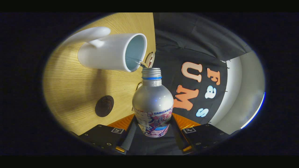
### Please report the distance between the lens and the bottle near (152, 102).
3.8 in

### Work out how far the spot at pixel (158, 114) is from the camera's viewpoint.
3.9 in

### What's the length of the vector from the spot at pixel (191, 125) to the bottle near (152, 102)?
2.9 in

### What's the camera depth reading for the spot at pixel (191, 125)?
3.4 in

